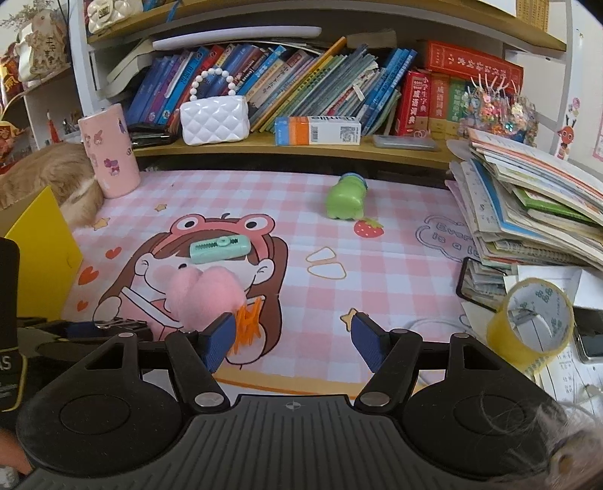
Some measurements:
1. Please tell me the depth of the green toy at (345,200) as seen from the camera.
A: 6.7 inches B: 26.1 inches C: 13.2 inches
C
2. Give me the depth of the surface at (456,365).
A: 1.6 inches B: 2.5 inches
B
3. From this vantage point, how far off is the plush heart at (207,296)?
A: 19.2 inches B: 12.2 inches C: 30.2 inches D: 7.8 inches
D
4. Compute the depth of the surface at (89,182) in camera coordinates.
A: 24.4 inches B: 16.4 inches
B
5. How much more distant from the viewpoint is the surface at (311,73) than the surface at (440,231)?
A: 3.5 inches B: 6.6 inches
A
6. What's the distance from my viewpoint to the surface at (88,143)?
A: 14.3 inches B: 25.6 inches C: 45.8 inches D: 81.9 inches
A
7. depth of the surface at (266,54)
A: 10.1 inches B: 25.3 inches C: 16.0 inches
C
